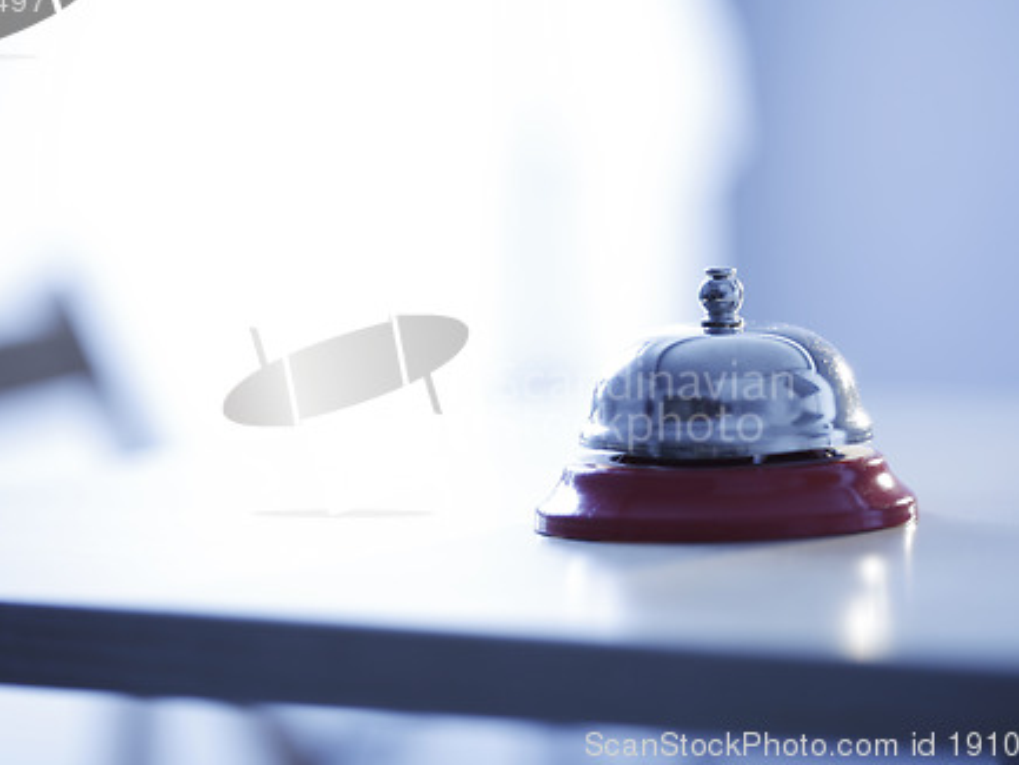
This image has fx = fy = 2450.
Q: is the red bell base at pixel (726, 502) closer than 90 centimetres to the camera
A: Yes.
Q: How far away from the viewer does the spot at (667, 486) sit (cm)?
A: Around 54.9 centimetres.
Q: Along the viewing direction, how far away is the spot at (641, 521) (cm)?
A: Around 54.7 centimetres.
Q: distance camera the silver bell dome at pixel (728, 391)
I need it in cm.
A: Around 55.4 centimetres.
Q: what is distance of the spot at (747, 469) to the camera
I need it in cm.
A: Around 54.5 centimetres.
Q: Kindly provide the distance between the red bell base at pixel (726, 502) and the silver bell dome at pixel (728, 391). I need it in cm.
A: Around 2.7 centimetres.
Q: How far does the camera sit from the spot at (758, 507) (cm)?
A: Around 54.0 centimetres.
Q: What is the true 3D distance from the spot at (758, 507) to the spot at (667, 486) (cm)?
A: Around 2.2 centimetres.
